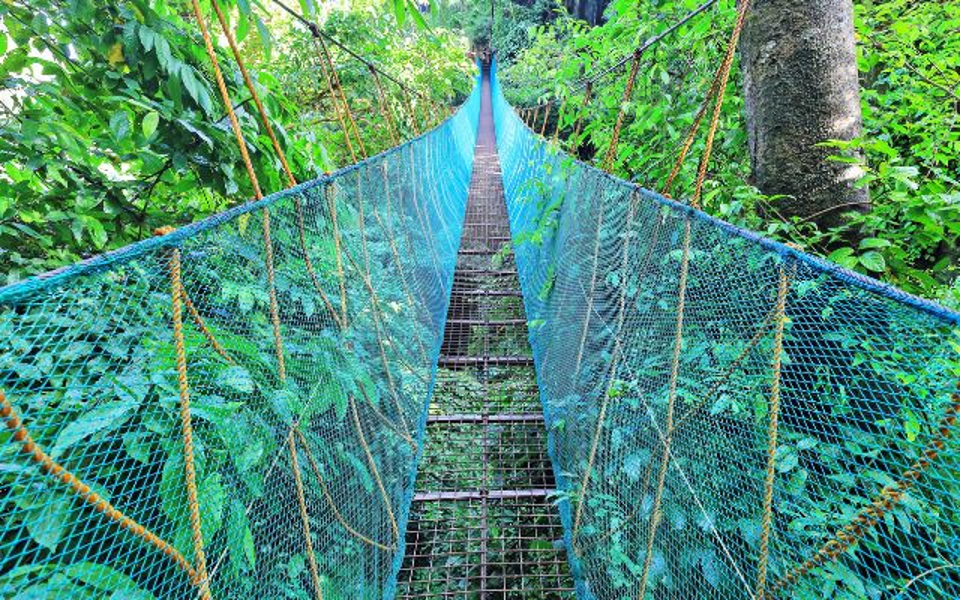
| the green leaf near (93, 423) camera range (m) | 1.4 |
